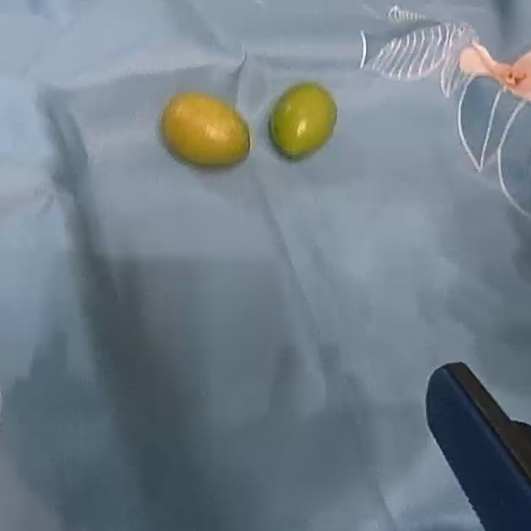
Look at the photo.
Query: How wide do my fingers need to spread to hold the oval fruit seen at (205, 132)?
A) 8.0 centimetres B) 2.3 centimetres C) 15.0 centimetres D) 4.3 centimetres
Result: D
Query: Along the viewing direction, how far away is the oval fruit seen at (205, 132)?
A) 39.0 centimetres B) 24.5 centimetres C) 9.6 centimetres D) 15.4 centimetres
Result: B
